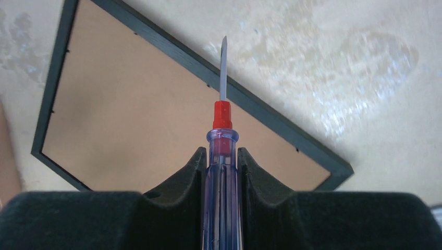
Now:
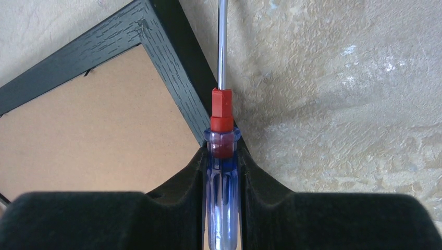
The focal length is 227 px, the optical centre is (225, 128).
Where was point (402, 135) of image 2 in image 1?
[356, 35]
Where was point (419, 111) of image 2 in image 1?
[361, 20]
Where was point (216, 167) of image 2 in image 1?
moved
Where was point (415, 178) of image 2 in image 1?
[367, 65]
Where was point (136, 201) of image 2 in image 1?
on the gripper
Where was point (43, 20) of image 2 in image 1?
out of view
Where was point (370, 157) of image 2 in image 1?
[342, 53]
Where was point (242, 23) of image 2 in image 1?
out of view
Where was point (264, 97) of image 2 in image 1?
[284, 19]
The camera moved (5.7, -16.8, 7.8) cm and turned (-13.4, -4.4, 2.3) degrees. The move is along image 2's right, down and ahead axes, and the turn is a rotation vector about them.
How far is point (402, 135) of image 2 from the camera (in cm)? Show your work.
In image 1: (356, 35)
Lens distortion: small
Corrected for the turn = (356, 35) rotated by (13.4, 4.4, -2.3) degrees = (396, -50)
Parallax in y = -50 − 135 = -185 px
Pixels from centre = -50 − 128 = -178 px
Depth = (focal length × move down − pixels from centre × move ahead) / parallax = (227 × (-16.8) − (-178) × 7.8) / (-185) = (-3813.6 − (-1388.4)) / (-185) = -2425.2 / (-185) = 13.1 cm
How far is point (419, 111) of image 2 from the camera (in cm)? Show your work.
In image 1: (361, 20)
Lens distortion: small
Corrected for the turn = (361, 20) rotated by (13.4, 4.4, -2.3) degrees = (405, -72)
Parallax in y = -72 − 111 = -183 px
Pixels from centre = -72 − 128 = -200 px
Depth = (focal length × move down − pixels from centre × move ahead) / parallax = (227 × (-16.8) − (-200) × 7.8) / (-183) = (-3813.6 − (-1560)) / (-183) = -2253.6 / (-183) = 12.3 cm
